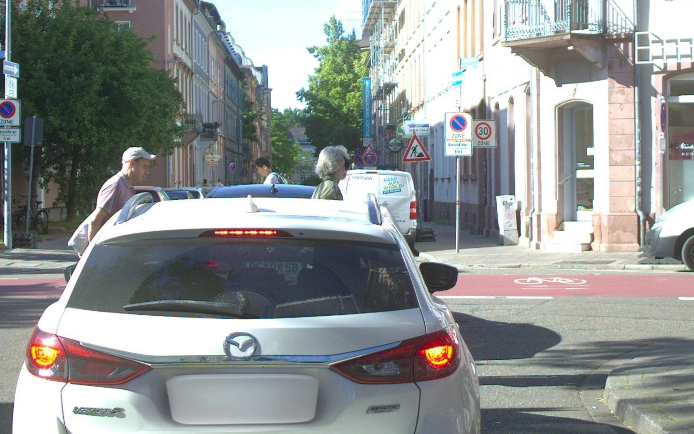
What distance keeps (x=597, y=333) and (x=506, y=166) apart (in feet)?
80.5

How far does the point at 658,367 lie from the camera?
1192 cm

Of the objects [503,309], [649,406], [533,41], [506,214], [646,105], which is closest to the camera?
[649,406]

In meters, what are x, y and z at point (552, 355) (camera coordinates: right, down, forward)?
(1.79, 1.20, 12.99)

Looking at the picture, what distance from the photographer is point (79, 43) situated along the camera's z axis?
4395 centimetres

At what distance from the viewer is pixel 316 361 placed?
5133 mm

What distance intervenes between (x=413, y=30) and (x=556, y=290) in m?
58.6

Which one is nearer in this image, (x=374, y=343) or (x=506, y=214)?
(x=374, y=343)

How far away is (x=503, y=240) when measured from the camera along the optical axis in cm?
3606

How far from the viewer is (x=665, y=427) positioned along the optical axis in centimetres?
885

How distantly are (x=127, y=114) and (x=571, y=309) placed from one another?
27796mm

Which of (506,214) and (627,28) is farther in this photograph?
(506,214)

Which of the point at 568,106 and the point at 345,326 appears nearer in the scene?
the point at 345,326

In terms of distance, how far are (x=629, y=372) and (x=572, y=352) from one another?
1723 mm

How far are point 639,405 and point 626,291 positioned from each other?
983 cm

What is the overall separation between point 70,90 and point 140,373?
123 ft

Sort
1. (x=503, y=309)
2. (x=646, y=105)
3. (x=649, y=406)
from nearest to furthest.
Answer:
1. (x=649, y=406)
2. (x=503, y=309)
3. (x=646, y=105)

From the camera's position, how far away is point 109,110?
43010 mm

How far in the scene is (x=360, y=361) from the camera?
5156mm

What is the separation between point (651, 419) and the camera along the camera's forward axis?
9.20m

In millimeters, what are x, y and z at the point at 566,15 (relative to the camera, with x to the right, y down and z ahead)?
(4493, -4076, 30348)

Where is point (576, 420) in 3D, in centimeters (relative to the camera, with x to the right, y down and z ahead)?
(151, 133, 978)

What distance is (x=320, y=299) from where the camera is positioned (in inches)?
206
